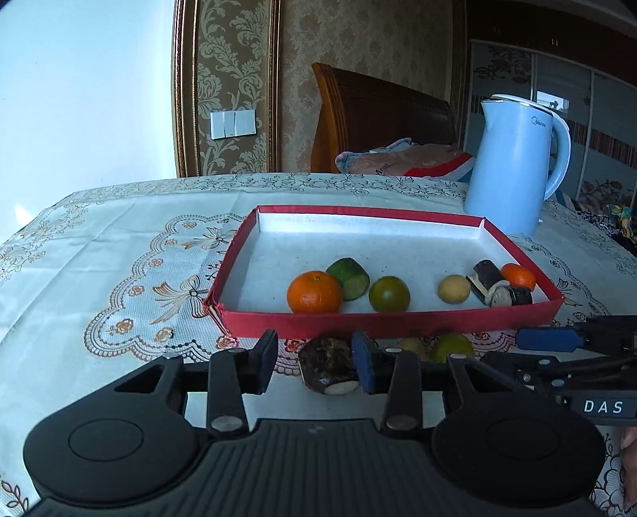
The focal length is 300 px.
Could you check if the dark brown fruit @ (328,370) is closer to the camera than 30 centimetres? yes
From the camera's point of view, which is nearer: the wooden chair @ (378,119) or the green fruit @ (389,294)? the green fruit
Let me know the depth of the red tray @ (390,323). 20.8 centimetres
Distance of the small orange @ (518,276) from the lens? 24.9 centimetres
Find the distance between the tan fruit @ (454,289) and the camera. 24.8 centimetres
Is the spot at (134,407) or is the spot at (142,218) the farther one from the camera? the spot at (142,218)
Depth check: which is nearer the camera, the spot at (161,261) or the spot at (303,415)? the spot at (303,415)
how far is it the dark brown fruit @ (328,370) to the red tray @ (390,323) 6.3 centimetres
